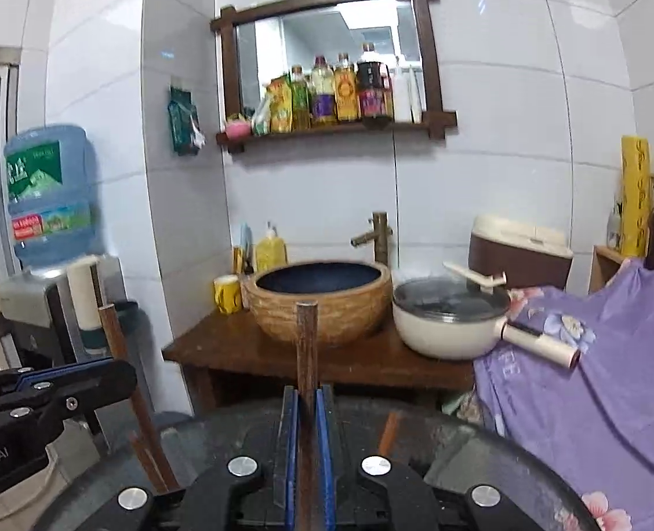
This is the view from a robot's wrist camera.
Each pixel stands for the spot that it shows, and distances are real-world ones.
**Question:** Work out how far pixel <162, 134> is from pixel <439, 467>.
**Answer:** ~102.5 cm

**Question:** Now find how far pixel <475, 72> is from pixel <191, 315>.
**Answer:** ~118.0 cm

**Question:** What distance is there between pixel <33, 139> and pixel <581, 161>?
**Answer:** ~159.6 cm

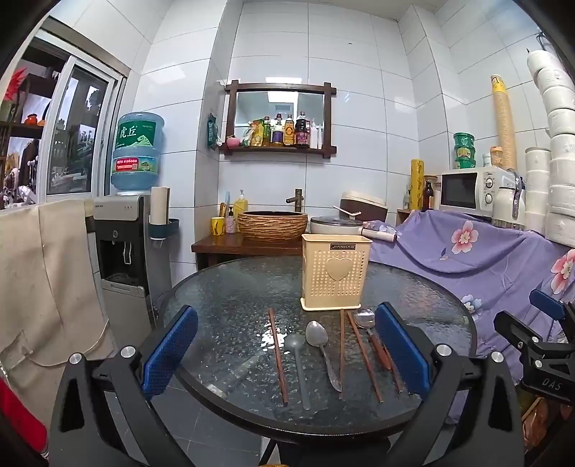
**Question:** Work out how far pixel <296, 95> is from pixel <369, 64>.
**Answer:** ~71.9 cm

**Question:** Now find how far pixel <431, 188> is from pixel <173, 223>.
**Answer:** ~147.9 cm

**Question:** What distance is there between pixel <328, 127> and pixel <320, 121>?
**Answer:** ~8.5 cm

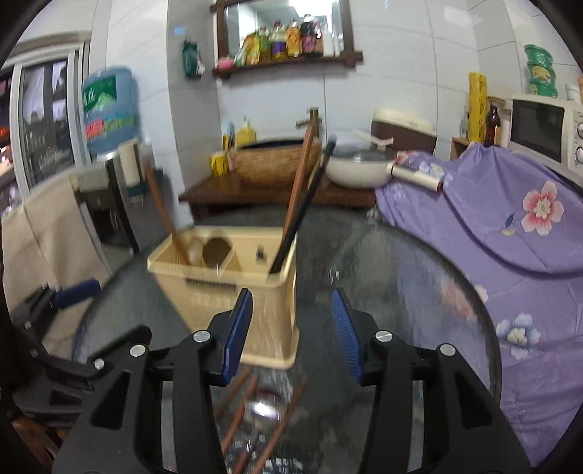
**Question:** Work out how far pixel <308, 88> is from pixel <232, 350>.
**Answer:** ~118.4 cm

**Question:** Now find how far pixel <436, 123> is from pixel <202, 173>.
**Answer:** ~124.4 cm

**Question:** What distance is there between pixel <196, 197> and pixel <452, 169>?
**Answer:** ~105.5 cm

